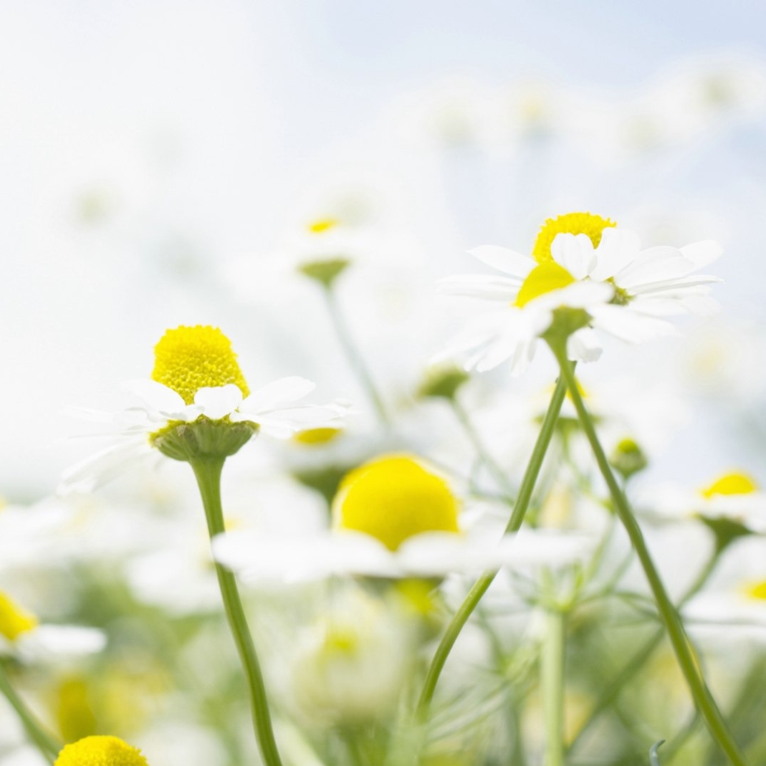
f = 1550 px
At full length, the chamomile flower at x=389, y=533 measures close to 2.4 centimetres.
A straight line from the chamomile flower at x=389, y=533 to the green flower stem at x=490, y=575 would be 0.7 centimetres long.
